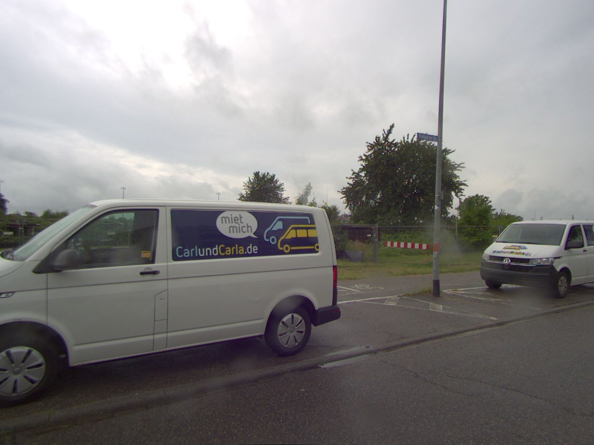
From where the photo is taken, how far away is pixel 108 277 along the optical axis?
360 centimetres

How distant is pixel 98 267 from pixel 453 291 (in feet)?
27.4

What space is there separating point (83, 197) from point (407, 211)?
36.4 m

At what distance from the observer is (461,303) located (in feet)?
26.7

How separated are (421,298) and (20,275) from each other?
292 inches

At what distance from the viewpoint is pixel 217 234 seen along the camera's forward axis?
432 centimetres

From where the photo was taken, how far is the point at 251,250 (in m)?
4.53

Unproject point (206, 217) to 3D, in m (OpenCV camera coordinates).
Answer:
(-1.07, -0.06, 4.29)

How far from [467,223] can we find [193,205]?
1179 inches

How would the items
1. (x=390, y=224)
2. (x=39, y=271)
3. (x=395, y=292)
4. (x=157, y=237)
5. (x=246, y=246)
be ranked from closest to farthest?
(x=39, y=271) → (x=157, y=237) → (x=246, y=246) → (x=395, y=292) → (x=390, y=224)

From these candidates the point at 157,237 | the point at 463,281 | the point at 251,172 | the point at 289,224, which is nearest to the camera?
the point at 157,237

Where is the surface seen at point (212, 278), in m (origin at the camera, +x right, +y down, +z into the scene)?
(-0.99, 0.62, 4.22)

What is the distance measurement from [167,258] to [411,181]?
1380 inches

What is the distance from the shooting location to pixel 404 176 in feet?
122

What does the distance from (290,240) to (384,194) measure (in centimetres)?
3404

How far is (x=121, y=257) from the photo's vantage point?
374cm

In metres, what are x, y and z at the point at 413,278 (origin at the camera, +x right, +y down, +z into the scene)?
(3.59, 1.67, 11.55)

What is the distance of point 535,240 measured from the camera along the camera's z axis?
9.85 metres

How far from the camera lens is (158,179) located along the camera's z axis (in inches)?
158

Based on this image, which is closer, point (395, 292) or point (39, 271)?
point (39, 271)

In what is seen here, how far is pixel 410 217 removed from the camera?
3670 centimetres

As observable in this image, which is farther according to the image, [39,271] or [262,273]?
[262,273]

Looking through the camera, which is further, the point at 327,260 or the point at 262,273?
the point at 327,260
